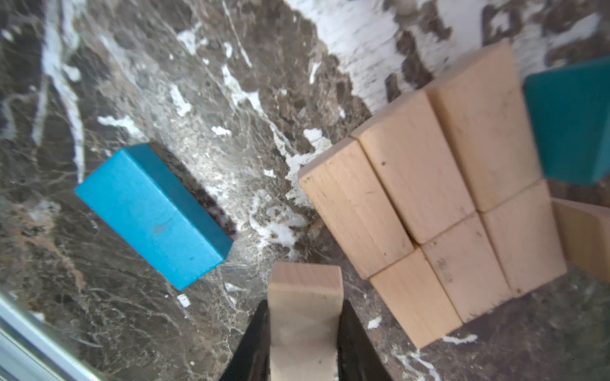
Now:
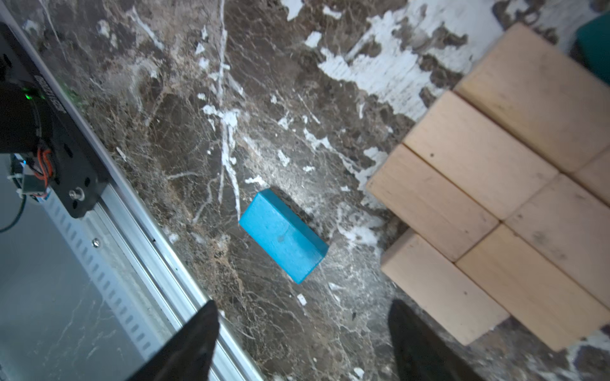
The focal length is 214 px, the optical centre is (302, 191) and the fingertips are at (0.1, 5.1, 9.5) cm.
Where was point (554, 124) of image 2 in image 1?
[489, 164]
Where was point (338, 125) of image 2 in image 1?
[278, 81]
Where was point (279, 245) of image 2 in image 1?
[155, 236]
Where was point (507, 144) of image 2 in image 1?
[450, 172]
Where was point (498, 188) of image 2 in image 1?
[428, 215]
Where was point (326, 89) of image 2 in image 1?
[271, 14]
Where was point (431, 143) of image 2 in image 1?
[387, 150]
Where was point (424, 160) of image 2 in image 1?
[373, 168]
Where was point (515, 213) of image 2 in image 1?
[432, 240]
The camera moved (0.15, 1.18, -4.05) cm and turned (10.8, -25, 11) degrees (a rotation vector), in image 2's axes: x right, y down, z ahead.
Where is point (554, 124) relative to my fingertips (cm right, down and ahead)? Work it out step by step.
Same point in image 1: (489, 164)
Lens distortion: small
With the camera's turn undone = (489, 164) rotated by (-10.8, 25, -11) degrees = (752, 124)
Parallax in x = 752 - 554 = 198 px
Pixels from centre = 752 - 302 = 450 px
Depth = (focal length * move right - pixels from centre * move ahead) / parallax = (214 * 0.15 - 450 * (-4.05)) / 198 = (32.1 - (-1822.5)) / 198 = 1854.6 / 198 = 9.4 cm
Right of the camera ~ 11.1 cm
Down from the camera ~ -2.7 cm
From the fingertips = (right, down, depth) - fingertips = (11.1, -2.7, 9.4) - (0.1, 5.1, 9.5) = (11.0, -7.8, -0.1) cm
Between the fingers? no
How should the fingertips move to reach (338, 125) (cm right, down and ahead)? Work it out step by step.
Same point in image 1: (278, 81)
Lens distortion: small
With the camera's turn undone = (278, 81) rotated by (-10.8, 25, -11) degrees = (355, 123)
Parallax in x = 355 - 338 = 17 px
Pixels from centre = 355 - 302 = 53 px
Depth = (focal length * move right - pixels from centre * move ahead) / parallax = (214 * 0.15 - 53 * (-4.05)) / 17 = (32.1 - (-214.65)) / 17 = 246.75 / 17 = 14.5 cm
Right of the camera ~ 2.4 cm
Down from the camera ~ -4.1 cm
From the fingertips = (right, down, depth) - fingertips = (2.4, -4.1, 14.5) - (0.1, 5.1, 9.5) = (2.3, -9.2, 5.0) cm
Between the fingers? no
